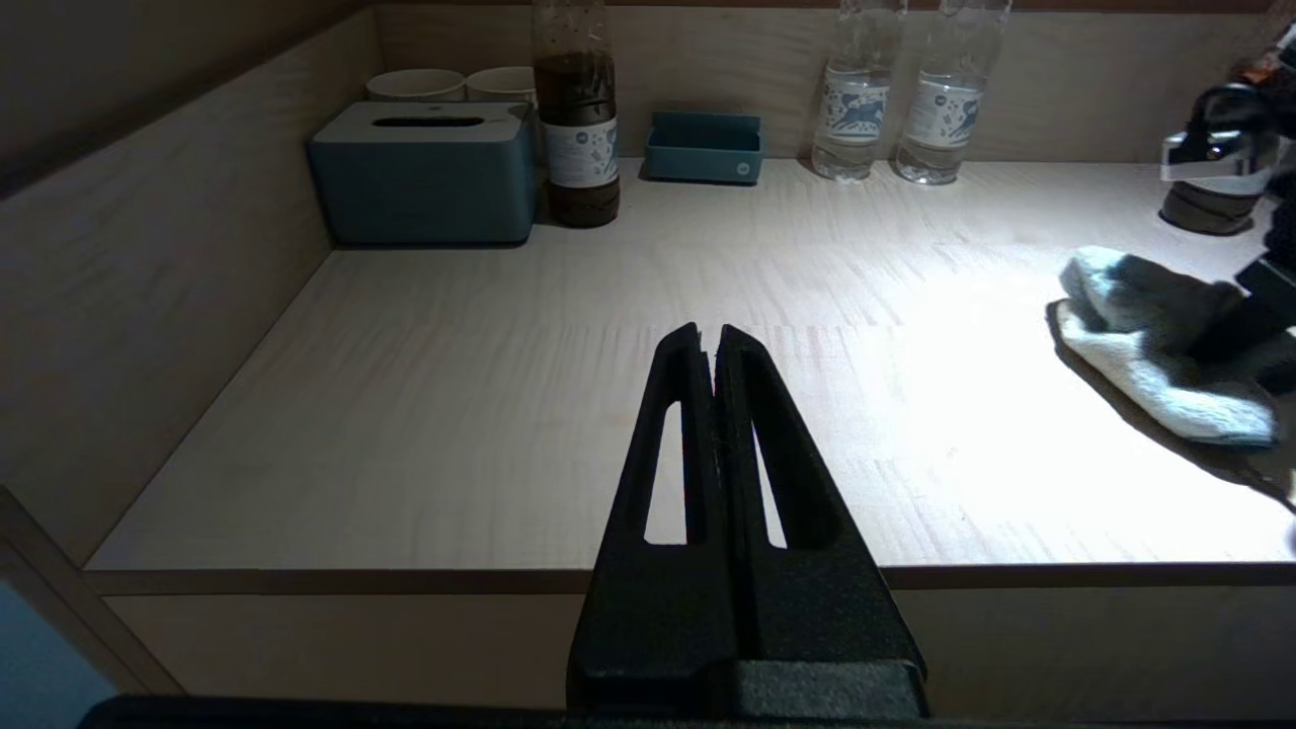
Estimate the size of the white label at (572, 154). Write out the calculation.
Physical size ≈ 5.6 cm
Edge pixels: (548, 157), (616, 151)
Size in the image = √((616 - 548)² + (157 - 151)²) = 68 px
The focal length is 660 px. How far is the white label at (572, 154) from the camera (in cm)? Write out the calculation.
Distance from the camera = focal length · physical size / size in the image = 660 · 5.6 / 68 = 54.4 cm
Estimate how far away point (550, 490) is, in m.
0.347
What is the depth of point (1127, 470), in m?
0.365
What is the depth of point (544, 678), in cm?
37.0
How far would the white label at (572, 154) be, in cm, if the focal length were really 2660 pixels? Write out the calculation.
Distance from the camera = focal length · physical size / size in the image = 2660 · 5.6 / 68 = 219.1 cm
